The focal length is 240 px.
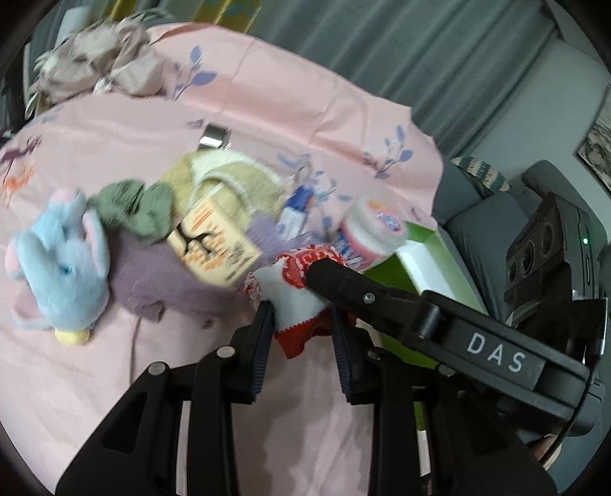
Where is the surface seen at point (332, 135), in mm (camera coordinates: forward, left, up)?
(558, -69, 299)

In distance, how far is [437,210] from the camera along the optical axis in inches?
31.62

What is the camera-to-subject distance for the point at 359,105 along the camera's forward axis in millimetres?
542

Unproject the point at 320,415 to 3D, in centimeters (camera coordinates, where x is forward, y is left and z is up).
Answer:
(16.2, -1.2, -14.0)

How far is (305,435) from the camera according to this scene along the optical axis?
143mm

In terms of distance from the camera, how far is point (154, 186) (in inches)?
7.21

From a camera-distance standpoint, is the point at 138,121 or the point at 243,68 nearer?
the point at 138,121

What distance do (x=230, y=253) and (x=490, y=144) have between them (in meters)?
1.621

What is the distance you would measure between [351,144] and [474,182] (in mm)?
742

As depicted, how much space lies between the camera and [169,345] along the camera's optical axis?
0.143 m

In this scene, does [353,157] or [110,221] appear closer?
[110,221]

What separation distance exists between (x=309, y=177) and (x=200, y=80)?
0.364 metres

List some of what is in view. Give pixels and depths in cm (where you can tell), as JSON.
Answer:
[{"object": "yellow slipper", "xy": [225, 179], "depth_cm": 20.0}, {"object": "yellow carton", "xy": [210, 244], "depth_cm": 17.1}, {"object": "blue plush elephant", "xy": [61, 263]}, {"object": "green cloth", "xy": [134, 210], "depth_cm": 17.3}, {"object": "purple fluffy cloth", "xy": [153, 279], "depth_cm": 13.7}, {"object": "pink-lidded jar", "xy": [374, 229], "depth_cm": 19.7}]

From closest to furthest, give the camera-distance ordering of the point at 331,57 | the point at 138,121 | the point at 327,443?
the point at 327,443
the point at 138,121
the point at 331,57

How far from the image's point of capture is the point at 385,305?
0.263 feet

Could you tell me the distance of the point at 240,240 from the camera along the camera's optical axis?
6.84 inches

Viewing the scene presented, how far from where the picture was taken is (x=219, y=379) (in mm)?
61

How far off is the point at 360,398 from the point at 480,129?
1629 millimetres
